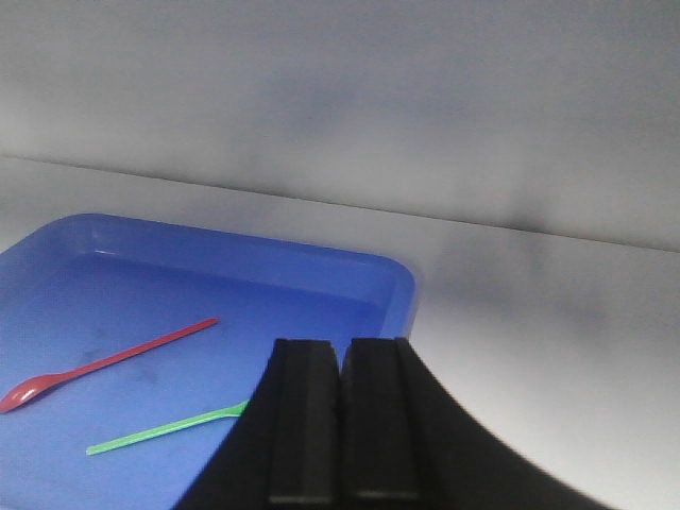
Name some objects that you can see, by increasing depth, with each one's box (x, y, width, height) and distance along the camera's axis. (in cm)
1. green plastic spoon: [86, 401, 163, 54]; 31.8 cm
2. red plastic spoon: [0, 318, 218, 95]; 32.9 cm
3. blue plastic tray: [0, 215, 414, 295]; 43.0 cm

